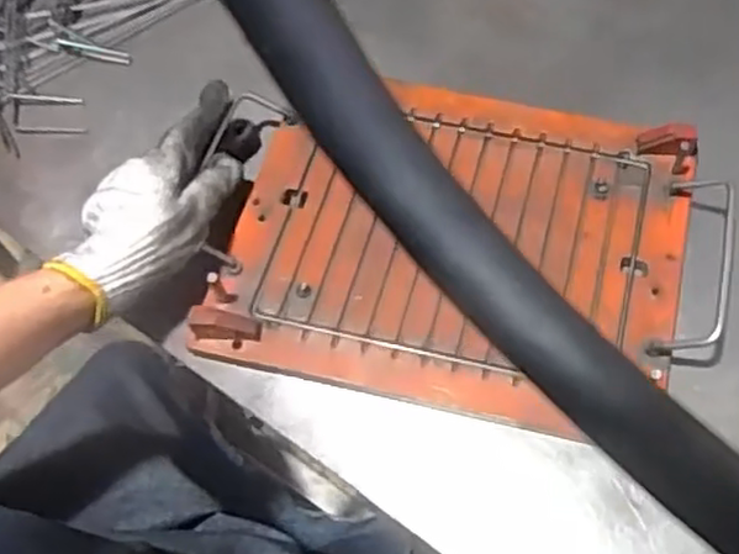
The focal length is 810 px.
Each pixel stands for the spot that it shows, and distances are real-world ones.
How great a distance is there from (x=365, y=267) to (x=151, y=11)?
0.312 metres

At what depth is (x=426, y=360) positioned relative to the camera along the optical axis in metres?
0.519

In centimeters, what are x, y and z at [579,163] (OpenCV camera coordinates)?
(15.5, -8.3, 57.7)

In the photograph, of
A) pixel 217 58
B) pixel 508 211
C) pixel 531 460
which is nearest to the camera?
pixel 531 460

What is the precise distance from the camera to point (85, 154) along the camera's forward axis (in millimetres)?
648

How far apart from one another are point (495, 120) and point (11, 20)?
1.325 feet

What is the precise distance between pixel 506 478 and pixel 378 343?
11.8 cm

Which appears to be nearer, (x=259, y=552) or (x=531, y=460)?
(x=531, y=460)

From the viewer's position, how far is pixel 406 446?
1.673 ft

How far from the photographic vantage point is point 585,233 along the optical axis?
0.547m

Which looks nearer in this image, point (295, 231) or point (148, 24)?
point (295, 231)

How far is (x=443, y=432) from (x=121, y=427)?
293 millimetres

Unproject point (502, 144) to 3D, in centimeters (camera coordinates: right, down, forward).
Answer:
(10.1, -9.8, 59.4)

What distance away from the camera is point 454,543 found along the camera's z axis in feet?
1.583

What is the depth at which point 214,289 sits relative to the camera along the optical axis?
0.550 meters

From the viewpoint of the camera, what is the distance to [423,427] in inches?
20.25

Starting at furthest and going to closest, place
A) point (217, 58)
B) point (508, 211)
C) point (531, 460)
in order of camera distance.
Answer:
point (217, 58) > point (508, 211) > point (531, 460)

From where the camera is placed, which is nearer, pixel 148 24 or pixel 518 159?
pixel 518 159

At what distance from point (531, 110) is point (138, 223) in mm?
291

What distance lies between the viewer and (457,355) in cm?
51.9

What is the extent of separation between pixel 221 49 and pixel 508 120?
24.8 cm

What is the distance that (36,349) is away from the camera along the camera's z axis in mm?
502

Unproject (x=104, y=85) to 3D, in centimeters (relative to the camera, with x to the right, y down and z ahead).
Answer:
(-20.4, -15.0, 67.0)
